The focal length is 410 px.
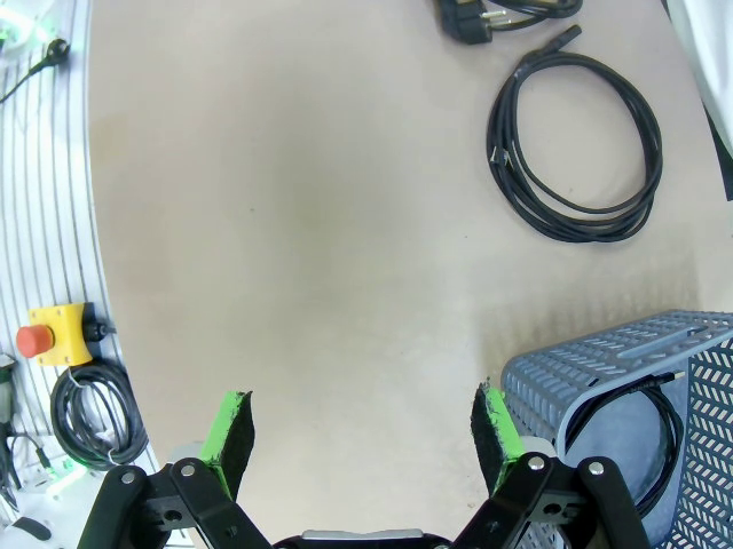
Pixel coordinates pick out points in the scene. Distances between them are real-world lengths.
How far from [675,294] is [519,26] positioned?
27.9 centimetres

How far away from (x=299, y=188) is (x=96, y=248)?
12.76 inches

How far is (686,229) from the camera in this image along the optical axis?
308 mm

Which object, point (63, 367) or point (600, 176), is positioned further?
point (63, 367)

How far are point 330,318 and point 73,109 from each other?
47.3 cm

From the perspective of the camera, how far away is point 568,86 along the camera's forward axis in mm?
299

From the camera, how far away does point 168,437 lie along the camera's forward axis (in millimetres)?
314

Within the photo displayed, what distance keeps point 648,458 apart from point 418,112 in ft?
1.277

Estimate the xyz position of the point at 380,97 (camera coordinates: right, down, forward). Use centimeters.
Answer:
(1.1, -14.3, 29.9)

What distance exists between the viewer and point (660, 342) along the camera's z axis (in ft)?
0.739

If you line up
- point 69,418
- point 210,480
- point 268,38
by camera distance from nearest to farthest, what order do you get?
point 210,480, point 268,38, point 69,418

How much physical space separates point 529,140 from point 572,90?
0.224 ft

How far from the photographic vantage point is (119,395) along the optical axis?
1.445ft

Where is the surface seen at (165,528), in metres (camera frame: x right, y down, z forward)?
(-0.053, 0.065, 0.087)

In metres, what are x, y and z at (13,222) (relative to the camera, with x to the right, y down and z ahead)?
(-0.514, -0.088, 0.442)

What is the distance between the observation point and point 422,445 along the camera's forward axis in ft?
1.036

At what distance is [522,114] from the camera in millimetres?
301

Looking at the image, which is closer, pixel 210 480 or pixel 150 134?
pixel 210 480

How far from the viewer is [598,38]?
29.6cm

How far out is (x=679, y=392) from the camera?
31.4cm

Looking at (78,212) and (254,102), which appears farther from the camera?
(78,212)

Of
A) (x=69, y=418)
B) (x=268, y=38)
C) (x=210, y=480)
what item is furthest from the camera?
(x=69, y=418)

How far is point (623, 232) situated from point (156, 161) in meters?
0.392
